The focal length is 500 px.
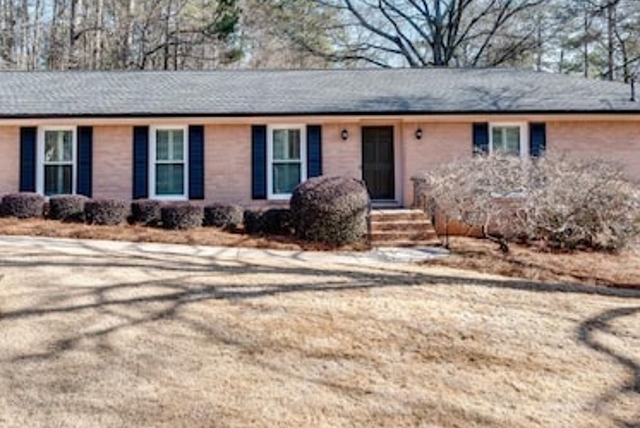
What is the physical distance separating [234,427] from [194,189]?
8.94 m

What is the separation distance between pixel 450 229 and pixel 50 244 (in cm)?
807

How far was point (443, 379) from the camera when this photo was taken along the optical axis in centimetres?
377

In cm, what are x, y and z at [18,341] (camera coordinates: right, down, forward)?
(-250, 105, 390)

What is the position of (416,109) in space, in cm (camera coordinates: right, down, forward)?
(213, -243, 1172)

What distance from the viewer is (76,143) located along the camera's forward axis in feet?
35.9

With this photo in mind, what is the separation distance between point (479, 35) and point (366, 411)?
952 inches

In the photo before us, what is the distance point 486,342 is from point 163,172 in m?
8.75

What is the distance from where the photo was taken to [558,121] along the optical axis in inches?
485

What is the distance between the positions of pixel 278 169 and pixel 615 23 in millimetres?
21627

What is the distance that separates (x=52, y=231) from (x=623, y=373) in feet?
29.4

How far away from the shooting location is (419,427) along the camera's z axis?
3.11 m

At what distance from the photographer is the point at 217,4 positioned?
2069 cm

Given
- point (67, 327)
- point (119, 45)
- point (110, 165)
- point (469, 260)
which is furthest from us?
point (119, 45)

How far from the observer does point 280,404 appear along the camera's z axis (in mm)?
3230

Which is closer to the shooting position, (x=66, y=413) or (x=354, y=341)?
(x=66, y=413)

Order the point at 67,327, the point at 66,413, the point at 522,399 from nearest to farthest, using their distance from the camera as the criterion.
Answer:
the point at 66,413, the point at 522,399, the point at 67,327

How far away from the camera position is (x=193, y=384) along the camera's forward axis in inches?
134

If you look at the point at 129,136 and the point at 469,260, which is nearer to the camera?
the point at 469,260

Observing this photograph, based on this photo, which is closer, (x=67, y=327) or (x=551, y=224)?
(x=67, y=327)

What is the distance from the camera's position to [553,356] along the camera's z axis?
14.1ft

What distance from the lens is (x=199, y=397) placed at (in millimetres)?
3233

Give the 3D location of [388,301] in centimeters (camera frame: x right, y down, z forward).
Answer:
(67, 89, 546)
